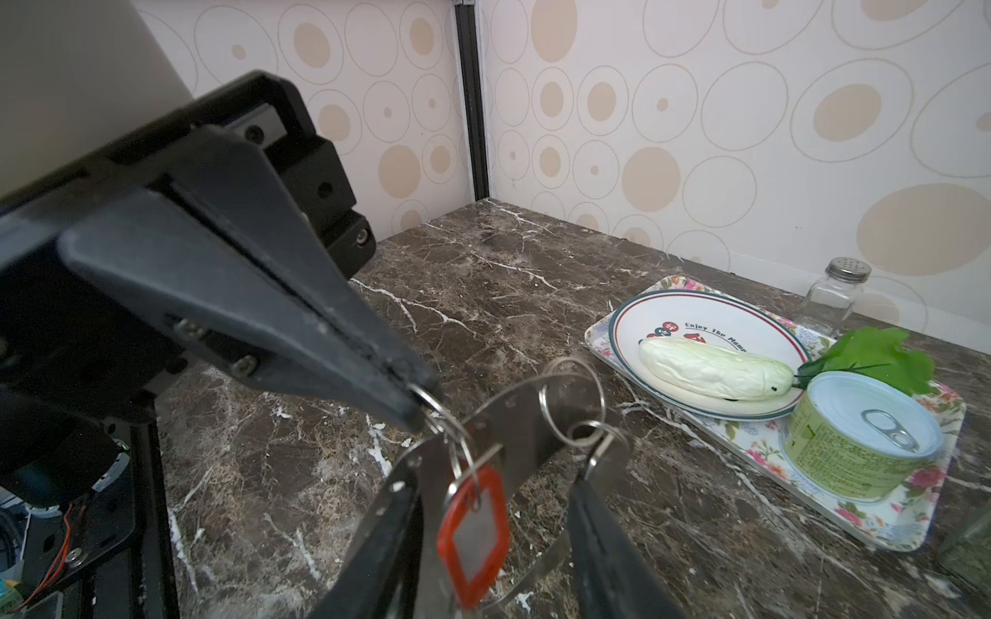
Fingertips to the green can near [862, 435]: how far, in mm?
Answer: 311 millimeters, roughly.
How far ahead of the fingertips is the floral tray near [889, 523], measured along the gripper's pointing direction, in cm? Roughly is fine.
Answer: About 10 centimeters, forward only.
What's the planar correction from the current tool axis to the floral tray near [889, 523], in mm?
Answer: Move the gripper 295 millimeters right and 163 millimeters down.
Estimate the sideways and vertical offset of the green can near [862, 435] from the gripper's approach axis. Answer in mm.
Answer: The sideways and vertical offset from the gripper's axis to the green can near [862, 435] is 266 millimeters right and 102 millimeters down.
